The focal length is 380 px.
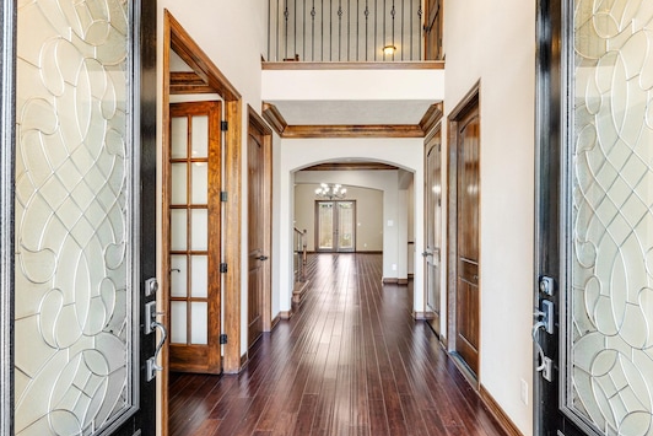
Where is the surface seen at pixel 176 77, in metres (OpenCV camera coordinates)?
(-1.24, -1.15, 3.30)

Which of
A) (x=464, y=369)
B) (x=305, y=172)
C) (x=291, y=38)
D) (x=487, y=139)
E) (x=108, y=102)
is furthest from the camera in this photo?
(x=305, y=172)

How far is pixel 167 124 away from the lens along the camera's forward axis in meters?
2.21

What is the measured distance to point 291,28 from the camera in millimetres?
7566

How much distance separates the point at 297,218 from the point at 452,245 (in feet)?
42.4

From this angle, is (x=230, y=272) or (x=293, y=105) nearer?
(x=230, y=272)

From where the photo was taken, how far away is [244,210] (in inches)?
143

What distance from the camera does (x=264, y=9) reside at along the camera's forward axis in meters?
4.35

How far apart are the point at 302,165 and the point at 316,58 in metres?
3.48

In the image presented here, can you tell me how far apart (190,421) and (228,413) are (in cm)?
25

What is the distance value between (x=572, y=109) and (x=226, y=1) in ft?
8.90

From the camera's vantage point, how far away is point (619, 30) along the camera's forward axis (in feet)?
3.88

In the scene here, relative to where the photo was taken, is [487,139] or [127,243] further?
[487,139]

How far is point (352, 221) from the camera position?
1690 cm

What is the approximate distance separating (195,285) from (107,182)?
7.32 ft

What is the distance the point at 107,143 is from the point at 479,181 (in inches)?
100

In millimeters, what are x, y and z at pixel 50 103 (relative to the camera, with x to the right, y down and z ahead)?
(-795, -329, 1174)

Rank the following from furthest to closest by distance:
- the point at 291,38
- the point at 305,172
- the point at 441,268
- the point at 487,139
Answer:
the point at 305,172 > the point at 291,38 > the point at 441,268 > the point at 487,139

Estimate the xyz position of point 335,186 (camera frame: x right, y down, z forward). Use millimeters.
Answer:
(376, -1189, 14519)

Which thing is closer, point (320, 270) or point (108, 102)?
point (108, 102)

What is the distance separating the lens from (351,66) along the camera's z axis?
13.5 ft

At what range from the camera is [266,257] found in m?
4.57

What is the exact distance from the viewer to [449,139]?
3851 mm
